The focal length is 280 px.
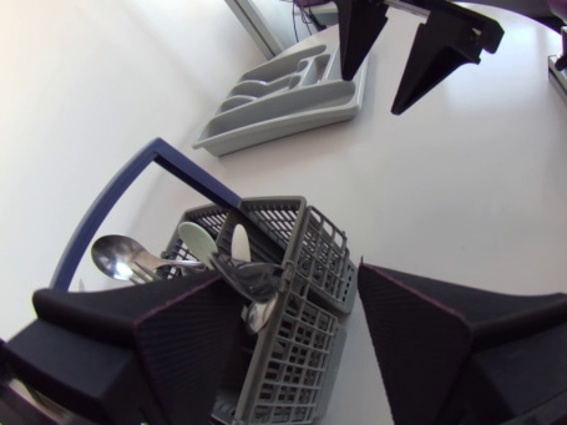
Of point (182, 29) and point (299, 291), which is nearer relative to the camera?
point (299, 291)

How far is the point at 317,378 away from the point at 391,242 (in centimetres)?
14.9

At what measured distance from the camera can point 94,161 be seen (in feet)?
1.94

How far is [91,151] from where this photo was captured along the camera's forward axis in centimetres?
58.5

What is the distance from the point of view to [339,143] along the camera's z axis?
0.39m

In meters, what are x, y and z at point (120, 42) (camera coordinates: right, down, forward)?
(-0.496, -0.488, 0.623)

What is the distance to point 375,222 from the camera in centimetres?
28.9

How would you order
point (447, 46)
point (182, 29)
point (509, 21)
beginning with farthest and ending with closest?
point (182, 29) > point (509, 21) > point (447, 46)

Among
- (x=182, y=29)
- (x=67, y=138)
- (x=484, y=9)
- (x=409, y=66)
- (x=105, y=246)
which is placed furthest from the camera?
(x=182, y=29)

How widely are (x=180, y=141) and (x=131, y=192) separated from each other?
9.18 inches

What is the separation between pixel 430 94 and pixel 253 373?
40.5 cm

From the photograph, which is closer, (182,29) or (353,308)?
(353,308)

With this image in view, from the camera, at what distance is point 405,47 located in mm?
451

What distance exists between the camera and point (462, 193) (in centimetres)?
24.4

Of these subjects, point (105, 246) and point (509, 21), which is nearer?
point (105, 246)

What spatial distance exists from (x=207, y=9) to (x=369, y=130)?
97.0 centimetres

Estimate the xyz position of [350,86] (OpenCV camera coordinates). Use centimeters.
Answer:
(11.0, -20.8, 42.5)

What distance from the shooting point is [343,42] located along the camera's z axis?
0.712ft

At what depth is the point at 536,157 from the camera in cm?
20.5

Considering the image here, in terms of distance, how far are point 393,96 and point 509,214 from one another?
26.4cm

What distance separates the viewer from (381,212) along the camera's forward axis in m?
0.29

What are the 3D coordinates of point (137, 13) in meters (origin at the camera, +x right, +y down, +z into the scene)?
(-0.487, -0.627, 0.651)

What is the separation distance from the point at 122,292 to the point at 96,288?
680 millimetres
